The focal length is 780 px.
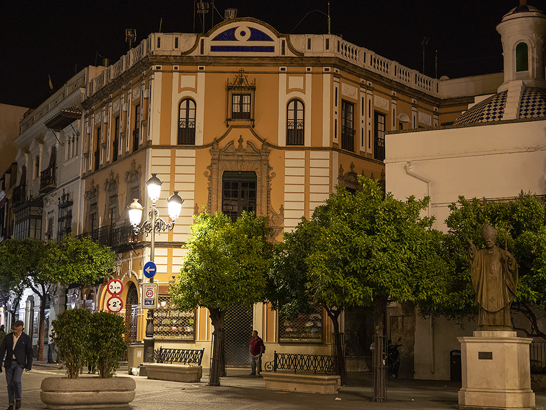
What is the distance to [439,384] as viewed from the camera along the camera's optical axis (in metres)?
24.9

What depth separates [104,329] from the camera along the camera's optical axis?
14725mm

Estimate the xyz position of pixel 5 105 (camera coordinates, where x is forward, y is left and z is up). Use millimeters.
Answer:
(58764, 20336, 7524)

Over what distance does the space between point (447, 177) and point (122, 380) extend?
53.2 ft

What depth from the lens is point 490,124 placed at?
27.0 metres

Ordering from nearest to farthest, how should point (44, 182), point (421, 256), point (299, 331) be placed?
point (421, 256) < point (299, 331) < point (44, 182)

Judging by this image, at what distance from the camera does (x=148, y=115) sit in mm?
32829

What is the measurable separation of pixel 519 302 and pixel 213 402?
32.5ft

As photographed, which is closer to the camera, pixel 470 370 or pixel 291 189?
pixel 470 370

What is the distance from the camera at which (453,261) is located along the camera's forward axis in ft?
68.8

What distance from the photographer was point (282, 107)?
107 feet

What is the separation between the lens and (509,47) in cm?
3207

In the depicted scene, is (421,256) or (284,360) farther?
(284,360)

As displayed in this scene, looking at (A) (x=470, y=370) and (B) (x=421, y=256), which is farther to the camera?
(B) (x=421, y=256)

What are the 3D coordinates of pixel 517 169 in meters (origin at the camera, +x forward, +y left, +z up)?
(26.37, -8.22, 1.20)

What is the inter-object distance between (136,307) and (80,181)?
8.59 m

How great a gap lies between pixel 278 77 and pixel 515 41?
9.71 meters

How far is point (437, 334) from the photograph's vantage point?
1055 inches

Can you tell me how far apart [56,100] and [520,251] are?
30533 millimetres

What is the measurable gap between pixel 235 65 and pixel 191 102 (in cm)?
241

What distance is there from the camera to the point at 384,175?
3505cm

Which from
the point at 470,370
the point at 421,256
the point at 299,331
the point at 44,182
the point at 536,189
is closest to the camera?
the point at 470,370

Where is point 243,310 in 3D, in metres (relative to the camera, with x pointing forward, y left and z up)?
(31.63, 1.21, -4.31)
